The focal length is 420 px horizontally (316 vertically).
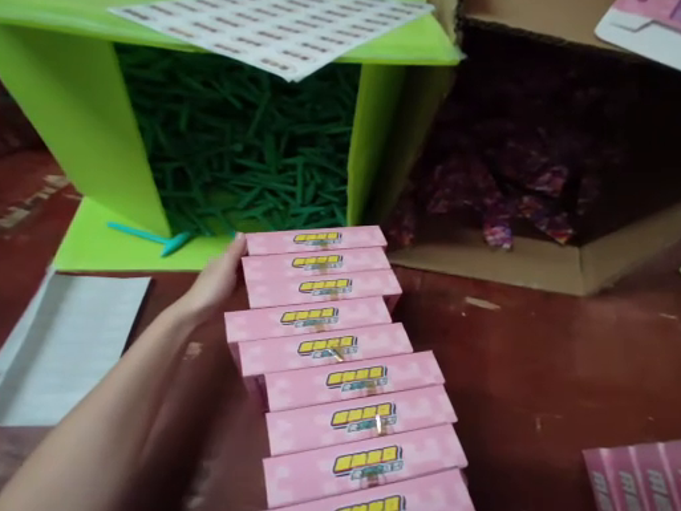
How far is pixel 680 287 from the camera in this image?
0.653m

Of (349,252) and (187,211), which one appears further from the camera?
(187,211)

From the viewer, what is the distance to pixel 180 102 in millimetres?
665

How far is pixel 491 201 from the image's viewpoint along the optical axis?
0.680 m

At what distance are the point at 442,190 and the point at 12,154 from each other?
674 millimetres

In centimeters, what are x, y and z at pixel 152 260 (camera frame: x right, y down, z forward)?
(-24.7, 1.0, 58.3)

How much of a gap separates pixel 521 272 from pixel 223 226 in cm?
45.6

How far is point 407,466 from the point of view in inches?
10.23

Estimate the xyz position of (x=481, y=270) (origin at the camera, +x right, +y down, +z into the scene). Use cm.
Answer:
(21.5, 3.1, 62.2)

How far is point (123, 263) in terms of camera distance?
576 millimetres

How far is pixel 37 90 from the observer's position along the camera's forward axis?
471 millimetres

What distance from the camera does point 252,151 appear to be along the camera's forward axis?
69.7 cm

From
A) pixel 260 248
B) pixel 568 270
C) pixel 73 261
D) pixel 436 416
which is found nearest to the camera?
pixel 436 416

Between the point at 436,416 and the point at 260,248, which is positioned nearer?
the point at 436,416

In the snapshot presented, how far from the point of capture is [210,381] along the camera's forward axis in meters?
0.480

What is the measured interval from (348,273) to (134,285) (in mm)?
317

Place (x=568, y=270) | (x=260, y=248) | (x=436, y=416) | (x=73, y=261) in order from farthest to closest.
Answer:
1. (x=568, y=270)
2. (x=73, y=261)
3. (x=260, y=248)
4. (x=436, y=416)

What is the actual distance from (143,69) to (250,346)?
0.558 metres

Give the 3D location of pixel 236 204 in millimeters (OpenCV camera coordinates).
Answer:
(-153, -99, 661)

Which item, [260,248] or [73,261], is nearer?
[260,248]

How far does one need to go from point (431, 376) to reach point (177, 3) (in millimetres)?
417

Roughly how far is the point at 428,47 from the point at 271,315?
0.976 ft

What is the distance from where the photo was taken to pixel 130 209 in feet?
1.932
